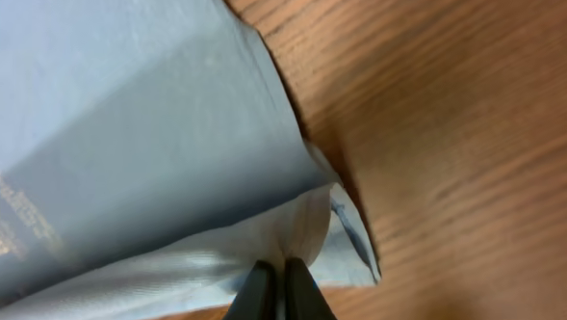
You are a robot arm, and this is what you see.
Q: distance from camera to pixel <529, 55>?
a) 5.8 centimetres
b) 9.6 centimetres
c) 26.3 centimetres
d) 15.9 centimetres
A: d)
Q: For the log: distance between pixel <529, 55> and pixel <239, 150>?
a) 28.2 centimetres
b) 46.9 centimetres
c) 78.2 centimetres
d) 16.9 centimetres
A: d)
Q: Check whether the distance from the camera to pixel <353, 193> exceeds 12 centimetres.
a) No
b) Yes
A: b)
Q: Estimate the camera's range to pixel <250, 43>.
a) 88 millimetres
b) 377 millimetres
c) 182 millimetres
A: c)
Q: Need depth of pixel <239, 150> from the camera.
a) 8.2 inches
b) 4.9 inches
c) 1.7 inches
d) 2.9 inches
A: a)
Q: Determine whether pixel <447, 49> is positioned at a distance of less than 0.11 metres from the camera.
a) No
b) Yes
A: a)
